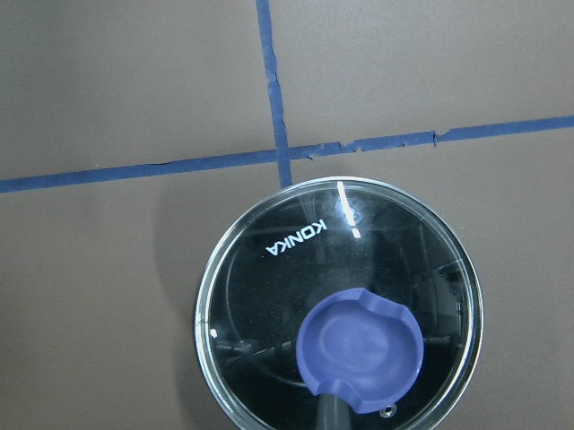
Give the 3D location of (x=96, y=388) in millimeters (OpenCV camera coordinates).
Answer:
(-153, 137, 333)

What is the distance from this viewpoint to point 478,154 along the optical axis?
1.137 ft

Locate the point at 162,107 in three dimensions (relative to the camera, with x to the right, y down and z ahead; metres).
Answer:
(-0.099, -0.087, 0.330)

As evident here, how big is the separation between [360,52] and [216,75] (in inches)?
4.61

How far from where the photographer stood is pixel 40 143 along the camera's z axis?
32.6 centimetres

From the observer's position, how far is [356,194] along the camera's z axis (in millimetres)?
258

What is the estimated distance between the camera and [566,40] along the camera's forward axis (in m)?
0.346

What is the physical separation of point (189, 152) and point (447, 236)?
0.662 ft

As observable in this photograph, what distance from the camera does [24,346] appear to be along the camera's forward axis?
329 mm

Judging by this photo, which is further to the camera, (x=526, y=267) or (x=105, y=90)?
(x=526, y=267)

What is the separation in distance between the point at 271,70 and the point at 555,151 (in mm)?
247

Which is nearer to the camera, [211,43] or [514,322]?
[211,43]

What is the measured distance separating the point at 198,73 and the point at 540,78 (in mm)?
282

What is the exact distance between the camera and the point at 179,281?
0.335 meters

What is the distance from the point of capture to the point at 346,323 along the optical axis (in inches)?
7.56

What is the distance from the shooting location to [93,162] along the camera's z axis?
32.8cm

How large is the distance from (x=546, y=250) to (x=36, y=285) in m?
0.419

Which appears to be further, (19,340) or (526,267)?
(526,267)

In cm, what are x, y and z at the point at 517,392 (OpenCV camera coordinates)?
(19.7, 15.0, 35.5)

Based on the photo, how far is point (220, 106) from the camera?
1.091ft

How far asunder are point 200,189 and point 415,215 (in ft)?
0.551
